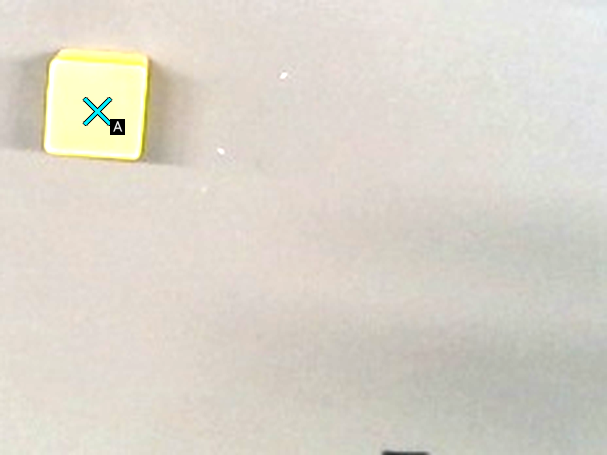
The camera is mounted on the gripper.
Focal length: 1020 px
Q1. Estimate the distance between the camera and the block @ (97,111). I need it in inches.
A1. about 20.6 inches

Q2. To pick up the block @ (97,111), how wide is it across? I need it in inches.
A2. about 2.1 inches

